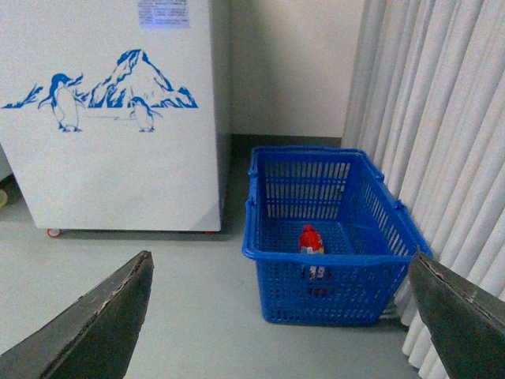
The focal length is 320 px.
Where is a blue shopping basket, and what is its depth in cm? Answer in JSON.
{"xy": [331, 285], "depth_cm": 63.6}
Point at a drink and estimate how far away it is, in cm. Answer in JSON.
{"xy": [312, 240], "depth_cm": 86.4}
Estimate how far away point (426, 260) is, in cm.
9.3
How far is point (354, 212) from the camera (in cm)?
91.0
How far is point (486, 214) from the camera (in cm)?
44.0
